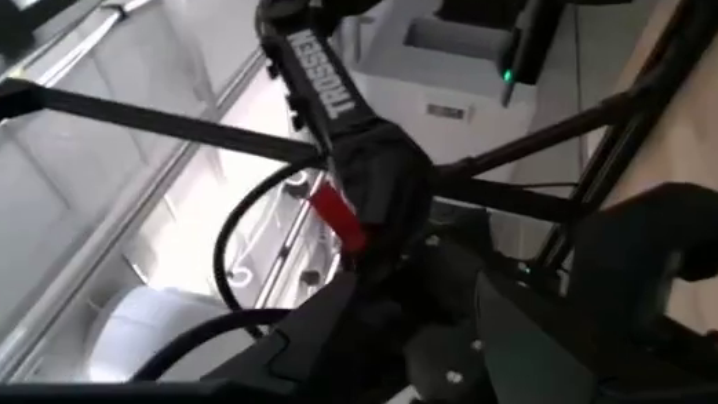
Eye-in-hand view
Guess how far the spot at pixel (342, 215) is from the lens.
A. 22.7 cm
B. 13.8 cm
A
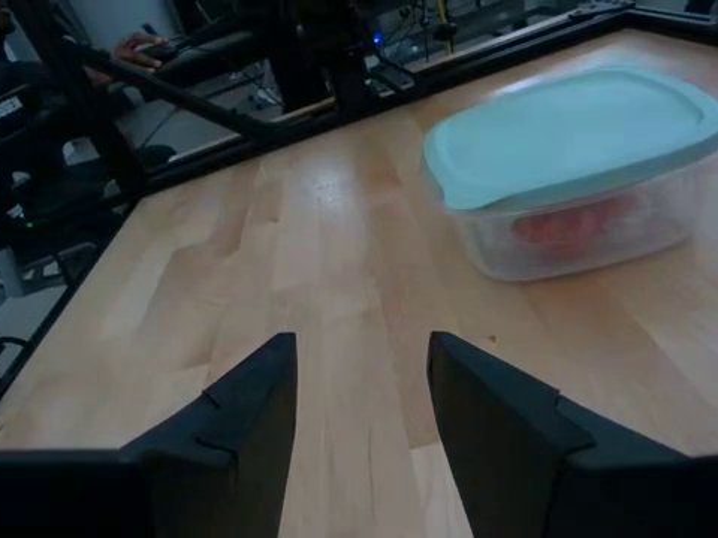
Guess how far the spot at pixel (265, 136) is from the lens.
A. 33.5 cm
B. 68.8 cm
B
